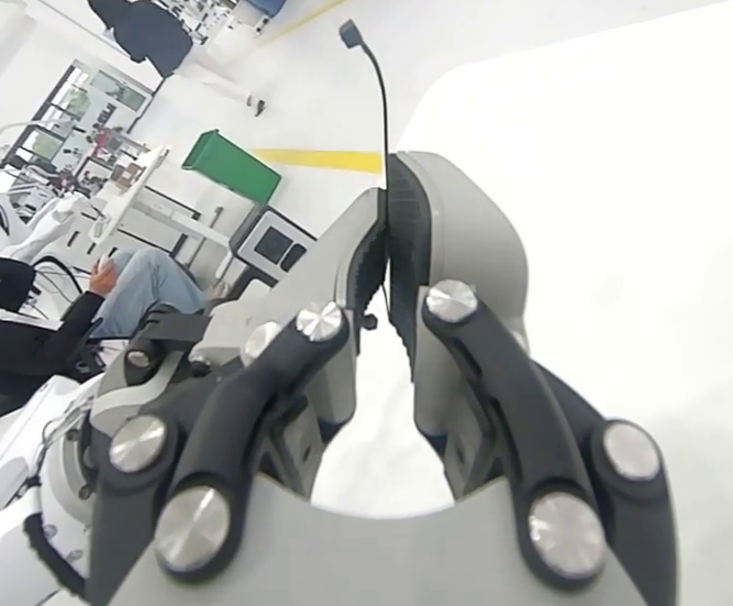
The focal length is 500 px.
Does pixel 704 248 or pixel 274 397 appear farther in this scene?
pixel 704 248

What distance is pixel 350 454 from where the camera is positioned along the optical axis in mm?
406

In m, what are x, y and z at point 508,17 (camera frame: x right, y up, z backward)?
(0.553, 1.103, -1.672)

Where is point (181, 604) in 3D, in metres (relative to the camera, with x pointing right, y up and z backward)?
(-0.019, -0.030, -0.063)

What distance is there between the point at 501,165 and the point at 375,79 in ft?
7.40

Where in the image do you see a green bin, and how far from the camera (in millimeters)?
[234, 168], 2542 millimeters

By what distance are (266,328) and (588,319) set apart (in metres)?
0.25

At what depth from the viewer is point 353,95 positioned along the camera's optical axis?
8.096 ft

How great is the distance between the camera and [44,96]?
5.27 m

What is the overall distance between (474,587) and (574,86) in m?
0.41

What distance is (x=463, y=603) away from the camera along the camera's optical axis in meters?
0.06

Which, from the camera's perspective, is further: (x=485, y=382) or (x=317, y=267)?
(x=317, y=267)

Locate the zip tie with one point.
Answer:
(384,94)

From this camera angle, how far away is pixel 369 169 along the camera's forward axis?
6.667ft

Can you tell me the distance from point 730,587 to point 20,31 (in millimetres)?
7194

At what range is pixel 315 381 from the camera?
0.285 feet

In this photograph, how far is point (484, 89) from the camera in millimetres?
466

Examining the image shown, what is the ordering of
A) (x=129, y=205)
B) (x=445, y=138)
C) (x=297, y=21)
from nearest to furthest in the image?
(x=445, y=138), (x=129, y=205), (x=297, y=21)

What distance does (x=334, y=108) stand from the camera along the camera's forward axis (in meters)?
2.58
